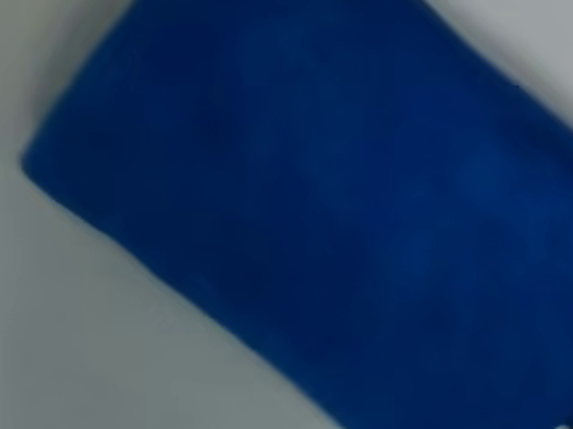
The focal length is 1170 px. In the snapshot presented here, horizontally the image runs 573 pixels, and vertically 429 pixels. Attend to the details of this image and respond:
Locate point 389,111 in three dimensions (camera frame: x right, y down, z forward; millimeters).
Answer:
(23, -23, 267)

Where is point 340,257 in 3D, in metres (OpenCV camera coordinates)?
(0.012, 0.010, 0.267)

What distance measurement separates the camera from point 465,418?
0.890ft

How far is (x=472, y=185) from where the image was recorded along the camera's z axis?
269 millimetres

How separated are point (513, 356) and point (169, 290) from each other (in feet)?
0.268

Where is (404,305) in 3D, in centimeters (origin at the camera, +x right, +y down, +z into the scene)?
(2.7, 2.1, 26.8)

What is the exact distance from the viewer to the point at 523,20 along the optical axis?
0.968ft

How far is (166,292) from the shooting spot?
10.86 inches

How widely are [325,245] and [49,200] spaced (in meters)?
0.066

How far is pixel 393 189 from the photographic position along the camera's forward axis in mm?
267

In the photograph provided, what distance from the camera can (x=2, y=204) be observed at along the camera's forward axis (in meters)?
0.274

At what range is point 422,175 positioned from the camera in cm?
26.7

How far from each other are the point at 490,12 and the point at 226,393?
113 mm

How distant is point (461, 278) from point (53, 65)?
4.19 inches

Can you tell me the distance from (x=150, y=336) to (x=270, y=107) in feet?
0.201

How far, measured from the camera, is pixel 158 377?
276 millimetres

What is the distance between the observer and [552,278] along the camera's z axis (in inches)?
10.63
